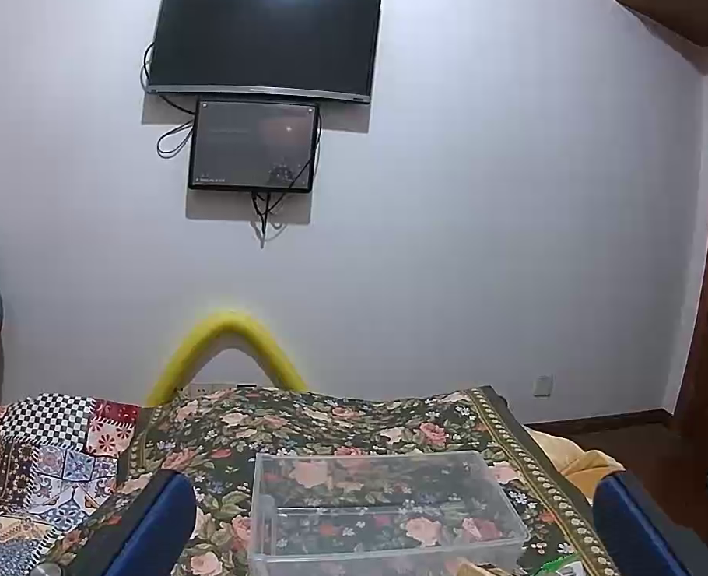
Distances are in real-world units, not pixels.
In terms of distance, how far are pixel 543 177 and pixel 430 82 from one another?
560 mm

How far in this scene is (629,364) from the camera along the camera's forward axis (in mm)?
1971

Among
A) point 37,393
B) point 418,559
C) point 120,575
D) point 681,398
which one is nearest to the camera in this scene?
point 120,575

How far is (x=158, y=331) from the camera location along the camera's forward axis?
4.976 feet

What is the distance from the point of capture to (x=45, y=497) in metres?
0.735

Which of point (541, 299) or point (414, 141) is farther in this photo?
point (541, 299)

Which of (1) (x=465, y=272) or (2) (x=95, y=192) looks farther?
(1) (x=465, y=272)

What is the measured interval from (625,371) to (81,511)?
219.5 cm

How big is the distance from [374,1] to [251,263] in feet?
3.188

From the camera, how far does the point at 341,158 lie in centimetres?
154.4

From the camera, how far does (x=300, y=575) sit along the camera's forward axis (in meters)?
0.345

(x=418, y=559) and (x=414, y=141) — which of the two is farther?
(x=414, y=141)

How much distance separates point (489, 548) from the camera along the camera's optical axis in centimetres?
36.2

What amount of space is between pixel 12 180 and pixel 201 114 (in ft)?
2.374

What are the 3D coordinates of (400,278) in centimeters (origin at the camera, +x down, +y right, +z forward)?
(-3.5, 16.0, 166.1)

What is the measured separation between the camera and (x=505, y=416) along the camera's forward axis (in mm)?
782

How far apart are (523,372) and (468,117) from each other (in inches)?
40.41

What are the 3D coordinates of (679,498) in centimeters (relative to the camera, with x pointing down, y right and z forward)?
(79.9, 126.5, 141.6)

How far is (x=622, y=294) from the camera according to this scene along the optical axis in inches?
73.99

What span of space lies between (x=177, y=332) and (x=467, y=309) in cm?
103.6

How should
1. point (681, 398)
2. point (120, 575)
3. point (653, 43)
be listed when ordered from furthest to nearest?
1. point (681, 398)
2. point (653, 43)
3. point (120, 575)

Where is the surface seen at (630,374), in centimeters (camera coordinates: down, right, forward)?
(38.9, 131.6, 198.6)

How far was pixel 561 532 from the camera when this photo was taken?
0.454m
